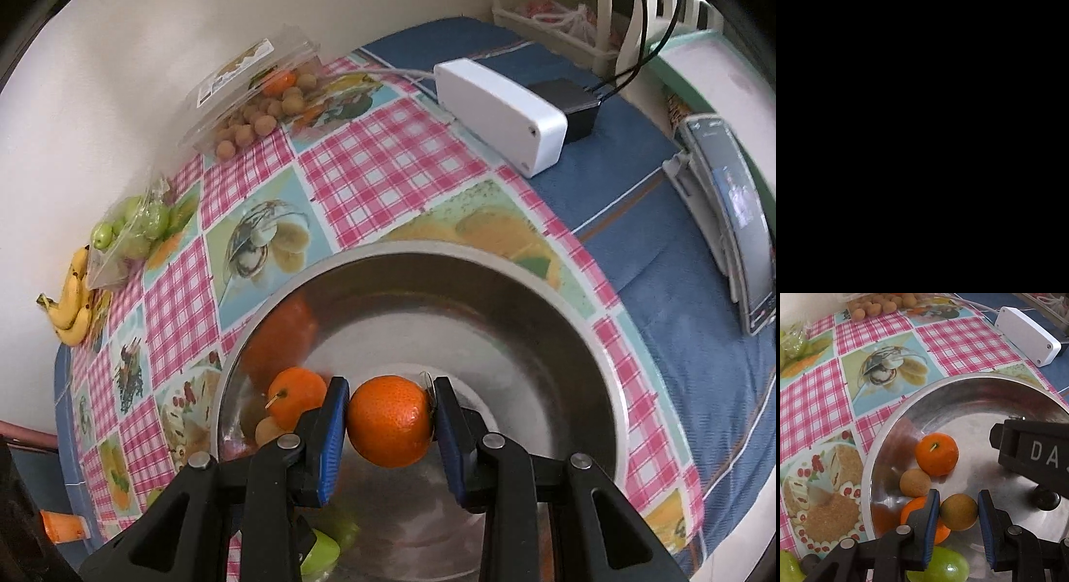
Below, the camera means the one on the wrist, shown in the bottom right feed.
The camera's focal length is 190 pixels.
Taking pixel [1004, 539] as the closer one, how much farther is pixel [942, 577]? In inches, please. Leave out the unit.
1.4
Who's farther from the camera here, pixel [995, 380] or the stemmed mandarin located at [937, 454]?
pixel [995, 380]
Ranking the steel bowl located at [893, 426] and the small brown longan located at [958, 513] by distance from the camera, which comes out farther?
steel bowl
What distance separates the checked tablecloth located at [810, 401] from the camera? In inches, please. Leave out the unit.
8.5
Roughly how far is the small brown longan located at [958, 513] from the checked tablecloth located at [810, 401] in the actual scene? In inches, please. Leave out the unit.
8.9
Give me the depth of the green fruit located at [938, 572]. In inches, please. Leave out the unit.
4.0
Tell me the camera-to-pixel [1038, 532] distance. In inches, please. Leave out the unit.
5.6
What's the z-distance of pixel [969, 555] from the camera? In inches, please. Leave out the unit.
5.5
